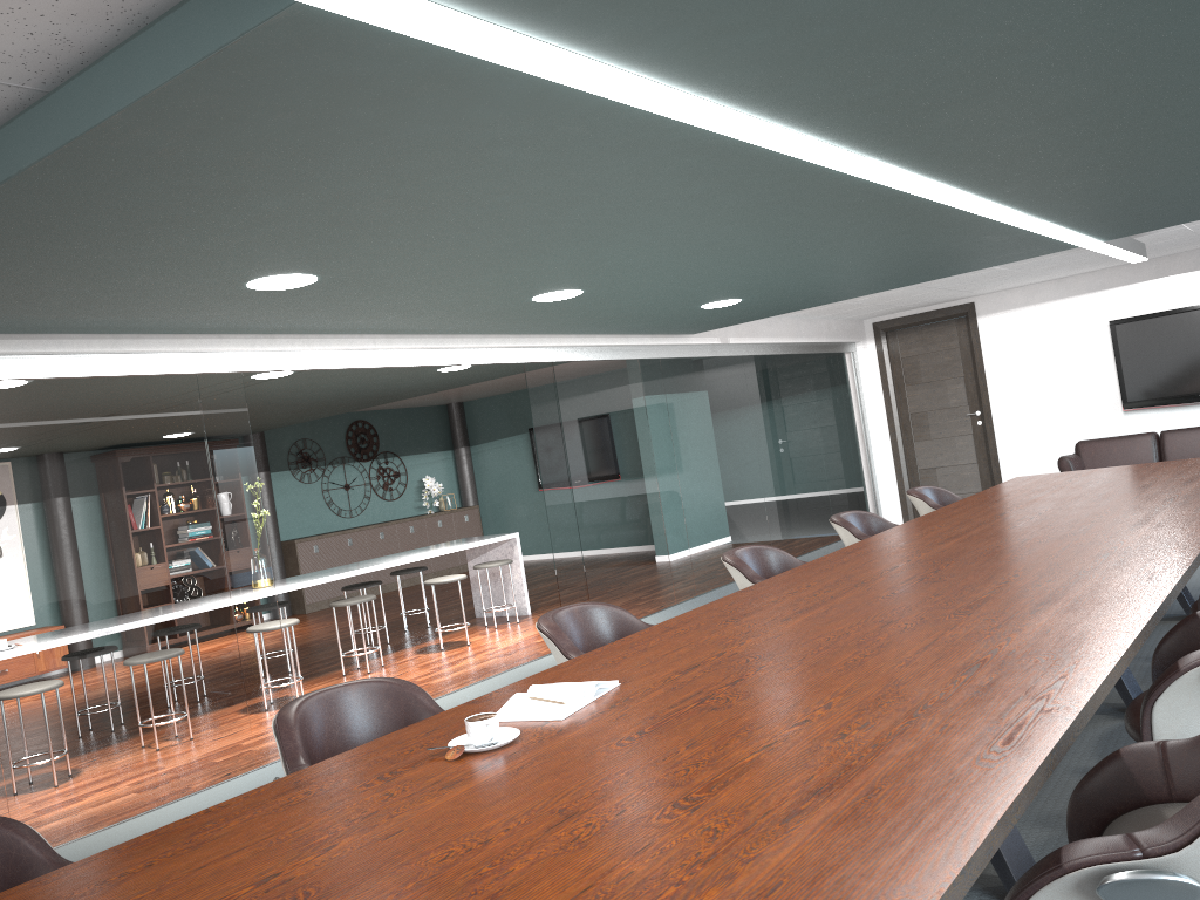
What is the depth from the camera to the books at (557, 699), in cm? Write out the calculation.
Edges: (497, 717), (619, 683)
Actual size across the line of sight ≈ 28.7 cm
Apparent size = √((619 - 497)² + (717 - 683)²) = 127 px
Focal length ≈ 1040 px
Distance from the camera = focal length · actual size / apparent size = 1040 · 28.7 / 127 = 235.0 cm
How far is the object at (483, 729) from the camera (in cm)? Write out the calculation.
Edges: (447, 747), (520, 732)
Actual size across the line of sight ≈ 15.0 cm
Apparent size = √((520 - 447)² + (747 - 732)²) = 75 px
Distance from the camera = focal length · actual size / apparent size = 1040 · 15.0 / 75 = 208.0 cm
